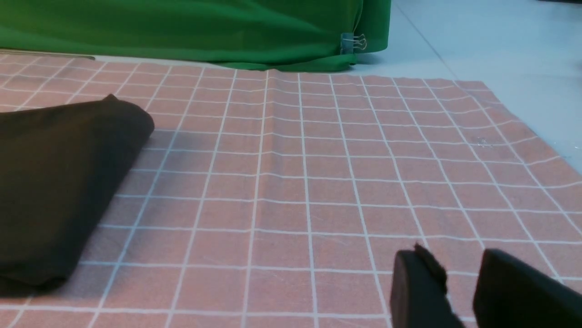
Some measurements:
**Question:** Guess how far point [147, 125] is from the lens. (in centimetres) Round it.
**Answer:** 43

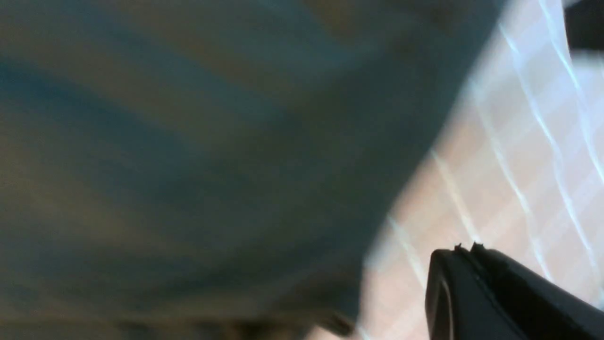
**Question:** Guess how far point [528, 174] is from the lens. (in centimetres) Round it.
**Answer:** 29

